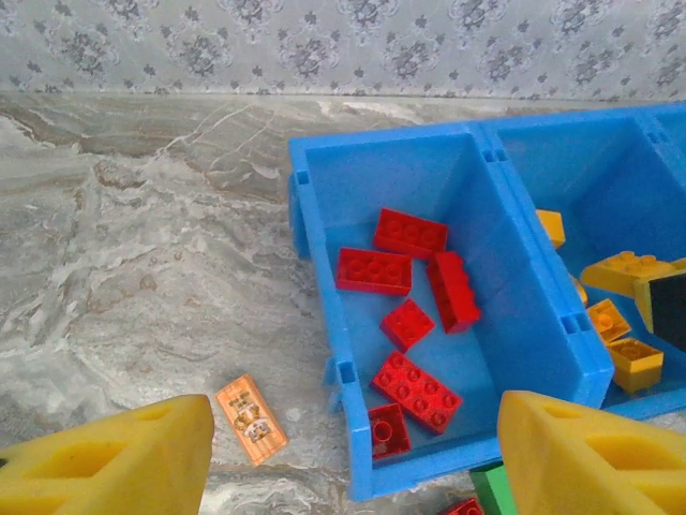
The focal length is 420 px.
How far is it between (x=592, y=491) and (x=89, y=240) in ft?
1.359

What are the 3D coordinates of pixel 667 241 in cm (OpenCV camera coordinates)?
(26.2, -1.3, 34.2)

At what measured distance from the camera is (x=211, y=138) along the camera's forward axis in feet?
1.446

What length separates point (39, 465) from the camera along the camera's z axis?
6.3cm

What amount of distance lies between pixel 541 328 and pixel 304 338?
182mm

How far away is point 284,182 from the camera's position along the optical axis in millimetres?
423

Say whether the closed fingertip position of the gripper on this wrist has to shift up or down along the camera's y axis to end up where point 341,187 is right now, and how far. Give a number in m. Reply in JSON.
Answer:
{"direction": "up", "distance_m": 0.093}

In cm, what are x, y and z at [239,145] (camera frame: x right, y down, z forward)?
(-11.4, -11.8, 44.0)

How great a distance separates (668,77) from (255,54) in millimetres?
525

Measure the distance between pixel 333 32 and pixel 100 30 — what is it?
0.233m

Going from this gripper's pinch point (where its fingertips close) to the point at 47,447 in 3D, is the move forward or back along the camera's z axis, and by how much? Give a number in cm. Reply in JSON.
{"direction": "back", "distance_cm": 2.6}

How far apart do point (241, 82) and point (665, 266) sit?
17.57 inches

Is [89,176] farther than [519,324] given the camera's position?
Yes

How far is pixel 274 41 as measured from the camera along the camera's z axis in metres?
0.442

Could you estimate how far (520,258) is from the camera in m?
0.287

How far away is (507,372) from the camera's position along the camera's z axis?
1.048 feet

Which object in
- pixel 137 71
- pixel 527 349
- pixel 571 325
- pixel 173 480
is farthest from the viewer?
pixel 137 71

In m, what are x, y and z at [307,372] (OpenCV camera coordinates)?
(-0.033, 0.092, 0.339)

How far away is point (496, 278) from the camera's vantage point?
1.046 ft

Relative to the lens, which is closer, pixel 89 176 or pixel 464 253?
pixel 464 253

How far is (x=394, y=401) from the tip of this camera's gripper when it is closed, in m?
0.242

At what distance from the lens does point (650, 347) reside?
0.350 meters

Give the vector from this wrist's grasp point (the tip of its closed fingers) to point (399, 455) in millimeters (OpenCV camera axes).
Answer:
(33, 98, 190)

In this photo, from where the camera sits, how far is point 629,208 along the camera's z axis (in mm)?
372

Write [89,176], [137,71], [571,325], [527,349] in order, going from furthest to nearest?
[137,71] → [89,176] → [527,349] → [571,325]

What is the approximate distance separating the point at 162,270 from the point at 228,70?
244 mm

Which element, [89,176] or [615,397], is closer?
[615,397]
